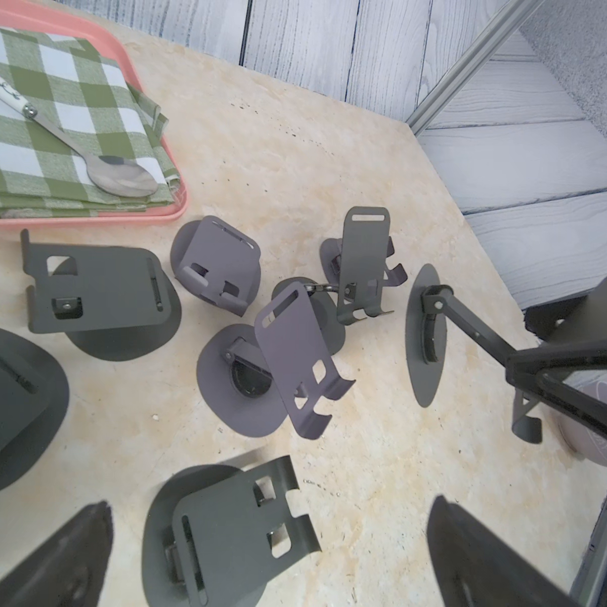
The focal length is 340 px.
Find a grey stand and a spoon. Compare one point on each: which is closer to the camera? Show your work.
Grey stand: at (106, 300), depth ≈ 21.4 cm
Spoon: at (117, 173), depth ≈ 25.6 cm
Comparison: 21.4 < 25.6
Closer: grey stand
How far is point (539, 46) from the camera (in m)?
0.59
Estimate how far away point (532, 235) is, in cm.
61.8
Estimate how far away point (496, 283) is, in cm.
62.4
